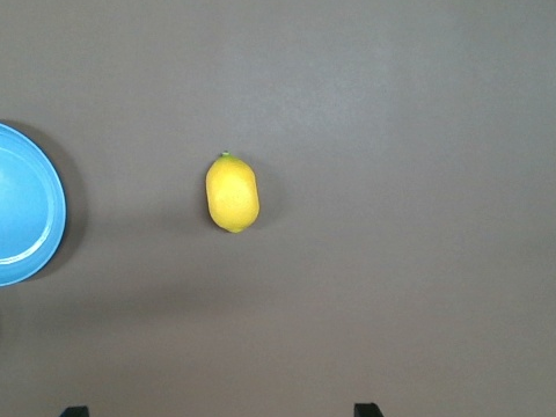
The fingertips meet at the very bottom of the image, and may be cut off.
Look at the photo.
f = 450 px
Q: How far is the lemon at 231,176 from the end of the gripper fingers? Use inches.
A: 14.0 inches
